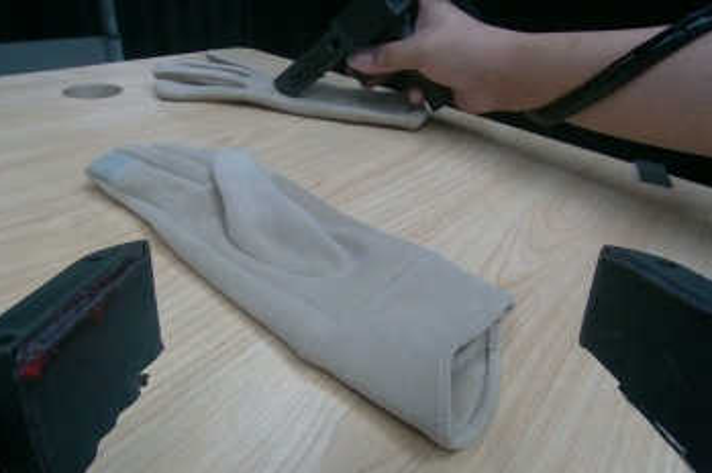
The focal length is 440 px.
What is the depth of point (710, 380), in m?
0.07
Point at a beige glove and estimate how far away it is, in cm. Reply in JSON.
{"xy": [219, 80], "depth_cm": 40.2}
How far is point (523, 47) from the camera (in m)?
0.31
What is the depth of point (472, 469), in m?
0.14
